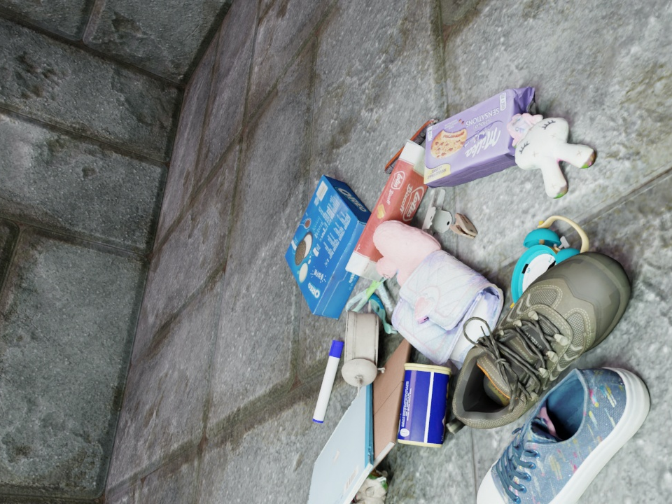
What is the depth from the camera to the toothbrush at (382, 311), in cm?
103.8
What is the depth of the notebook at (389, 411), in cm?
88.2
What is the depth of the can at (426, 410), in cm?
80.0
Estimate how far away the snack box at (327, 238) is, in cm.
122.1
